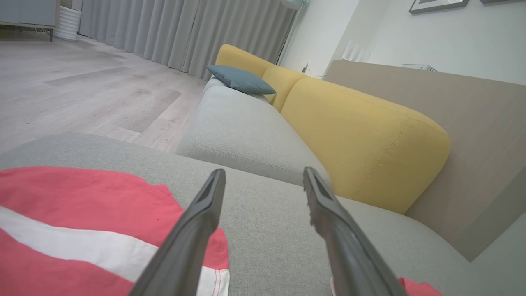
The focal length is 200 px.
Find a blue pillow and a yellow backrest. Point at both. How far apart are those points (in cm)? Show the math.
Blue pillow: at (240, 79), depth ≈ 162.1 cm
Yellow backrest: at (361, 135), depth ≈ 75.3 cm
Difference across the image ≈ 77.8 cm
Depth difference = 162.1 - 75.3 = 86.8 cm
Straight-line distance = sqrt(difference across the image^2 + depth difference^2) = sqrt(77.8^2 + 86.8^2) = 116.6 cm
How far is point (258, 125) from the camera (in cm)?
87.6
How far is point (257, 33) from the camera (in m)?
3.302
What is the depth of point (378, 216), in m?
0.542
